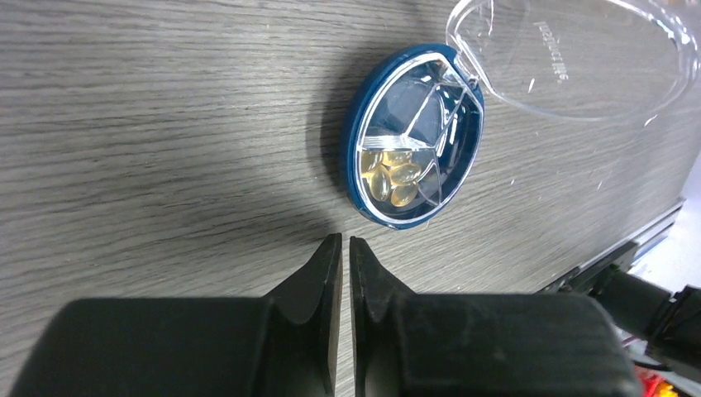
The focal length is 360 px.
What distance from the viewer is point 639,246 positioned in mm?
526

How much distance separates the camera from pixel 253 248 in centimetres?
13.3

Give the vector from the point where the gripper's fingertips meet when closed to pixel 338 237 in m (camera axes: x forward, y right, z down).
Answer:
(-0.006, -0.002, -0.003)

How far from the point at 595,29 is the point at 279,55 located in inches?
8.47

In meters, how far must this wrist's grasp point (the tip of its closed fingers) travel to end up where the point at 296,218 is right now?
0.023

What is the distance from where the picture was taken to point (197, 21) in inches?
3.78

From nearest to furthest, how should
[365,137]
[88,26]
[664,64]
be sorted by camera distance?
[88,26]
[365,137]
[664,64]

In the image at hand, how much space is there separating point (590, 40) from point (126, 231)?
0.271 metres

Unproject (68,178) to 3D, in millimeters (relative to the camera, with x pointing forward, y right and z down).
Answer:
(92, -73, -5)

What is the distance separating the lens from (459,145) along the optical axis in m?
0.159

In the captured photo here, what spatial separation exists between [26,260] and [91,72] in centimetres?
5.2

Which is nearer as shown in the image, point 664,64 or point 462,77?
point 462,77

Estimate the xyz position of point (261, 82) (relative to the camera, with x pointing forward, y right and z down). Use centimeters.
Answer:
(11.2, -2.8, -3.7)

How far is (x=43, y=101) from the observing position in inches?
3.29

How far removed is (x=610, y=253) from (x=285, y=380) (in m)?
0.514

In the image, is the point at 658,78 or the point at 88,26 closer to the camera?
the point at 88,26

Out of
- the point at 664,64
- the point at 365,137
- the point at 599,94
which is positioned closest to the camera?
the point at 365,137

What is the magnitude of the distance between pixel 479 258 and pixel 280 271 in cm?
15.1

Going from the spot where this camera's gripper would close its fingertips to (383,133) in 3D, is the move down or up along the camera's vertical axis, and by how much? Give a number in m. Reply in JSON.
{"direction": "up", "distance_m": 0.044}

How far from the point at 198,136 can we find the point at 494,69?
0.145 m

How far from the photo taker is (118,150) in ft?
0.315

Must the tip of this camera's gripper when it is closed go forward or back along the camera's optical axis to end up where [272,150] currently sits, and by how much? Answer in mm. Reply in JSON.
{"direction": "back", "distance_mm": 26}

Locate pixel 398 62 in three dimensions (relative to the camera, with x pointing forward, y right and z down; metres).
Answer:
(0.126, 0.017, -0.048)

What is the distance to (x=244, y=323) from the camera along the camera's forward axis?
0.034 meters

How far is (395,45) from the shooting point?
137 mm

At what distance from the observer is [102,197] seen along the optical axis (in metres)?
0.098

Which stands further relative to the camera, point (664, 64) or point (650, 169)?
point (650, 169)
